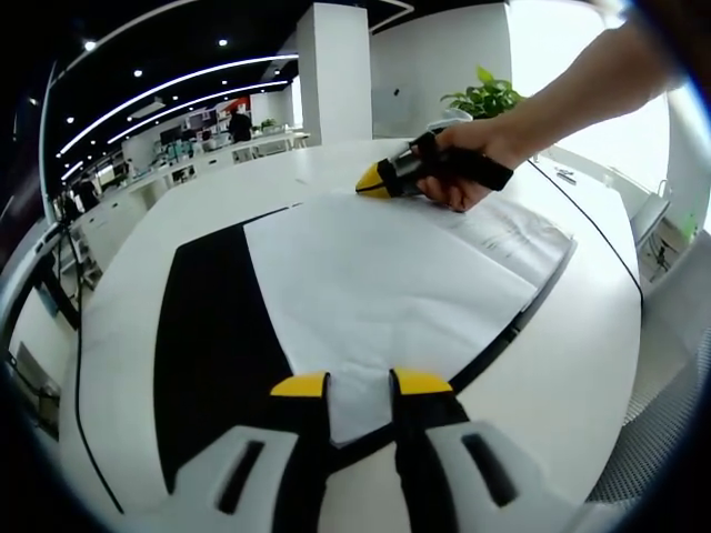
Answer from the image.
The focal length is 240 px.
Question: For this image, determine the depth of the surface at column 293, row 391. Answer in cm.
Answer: 8.8 cm

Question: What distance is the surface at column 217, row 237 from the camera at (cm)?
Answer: 27.8 cm

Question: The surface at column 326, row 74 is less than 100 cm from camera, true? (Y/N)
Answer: N

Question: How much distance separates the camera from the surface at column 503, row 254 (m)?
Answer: 0.194 m

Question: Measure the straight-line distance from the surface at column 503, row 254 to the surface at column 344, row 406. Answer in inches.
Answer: 7.5 in

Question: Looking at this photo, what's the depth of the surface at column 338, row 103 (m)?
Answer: 2.330 m

